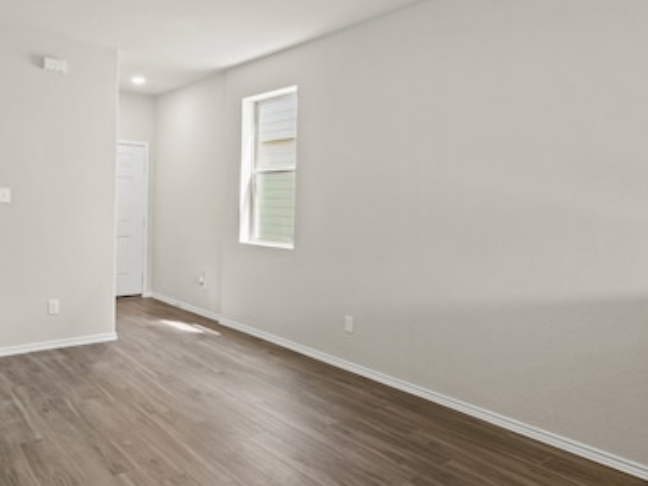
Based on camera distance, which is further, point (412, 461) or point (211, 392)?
point (211, 392)

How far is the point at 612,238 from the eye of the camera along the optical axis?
2.98 m

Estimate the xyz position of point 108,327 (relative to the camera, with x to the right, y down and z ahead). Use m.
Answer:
(-2.04, 0.78, 4.99)

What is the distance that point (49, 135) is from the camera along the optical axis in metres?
4.49

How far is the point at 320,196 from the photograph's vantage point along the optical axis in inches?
183

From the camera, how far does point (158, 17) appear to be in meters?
3.99

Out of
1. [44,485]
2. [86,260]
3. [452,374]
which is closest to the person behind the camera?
[44,485]

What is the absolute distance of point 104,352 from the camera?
4.60 metres

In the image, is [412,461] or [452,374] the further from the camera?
[452,374]

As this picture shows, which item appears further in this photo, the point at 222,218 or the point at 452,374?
the point at 222,218

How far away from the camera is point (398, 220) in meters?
4.01

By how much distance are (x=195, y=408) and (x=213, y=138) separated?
343cm

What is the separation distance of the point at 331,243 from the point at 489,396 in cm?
168

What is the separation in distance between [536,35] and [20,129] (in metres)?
3.96

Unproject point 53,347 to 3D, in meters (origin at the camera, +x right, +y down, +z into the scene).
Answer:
(-2.39, 0.91, 4.65)

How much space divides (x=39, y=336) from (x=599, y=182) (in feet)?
14.4

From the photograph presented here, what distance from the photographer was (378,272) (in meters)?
4.17

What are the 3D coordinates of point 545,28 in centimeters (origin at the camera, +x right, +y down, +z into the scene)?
(125, -123, 317)

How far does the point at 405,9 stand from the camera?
389cm

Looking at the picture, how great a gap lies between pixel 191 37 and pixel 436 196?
2.50 meters

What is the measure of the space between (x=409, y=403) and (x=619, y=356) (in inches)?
52.2

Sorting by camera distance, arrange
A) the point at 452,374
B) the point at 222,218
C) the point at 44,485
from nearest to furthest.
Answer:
1. the point at 44,485
2. the point at 452,374
3. the point at 222,218

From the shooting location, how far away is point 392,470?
2809 mm
